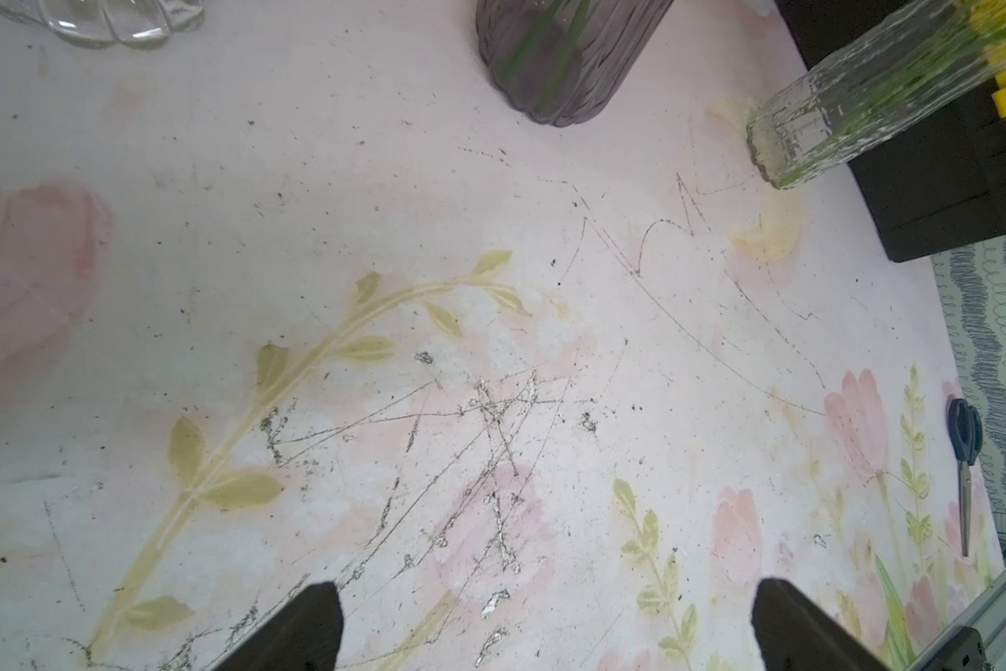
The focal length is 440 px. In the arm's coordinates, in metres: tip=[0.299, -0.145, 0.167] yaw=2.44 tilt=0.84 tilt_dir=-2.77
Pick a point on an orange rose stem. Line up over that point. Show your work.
Orange rose stem: pixel (180, 513)
Going straight down, the gripper lands at: (409, 533)
Error right in the image ~ -0.093 m
Error up in the image ~ 0.013 m
Image right, in the arm's axes = (cos(yaw), sin(yaw)) = (cos(2.44), sin(2.44)) = (-0.764, 0.645)
Image up, in the arm's axes = (-sin(yaw), cos(yaw)) = (-0.645, -0.764)
Move = error right * image right + error up * image up = -0.093 * (-0.764, 0.645) + 0.013 * (-0.645, -0.764) = (0.063, -0.070) m
Goal = tip + move = (0.299, -0.145) + (0.063, -0.070) = (0.362, -0.215) m
Distance to move = sqrt(0.063**2 + (-0.070)**2) = 0.094 m
Lined up before moving (within 0.02 m)? 0.094 >= 0.02, so no
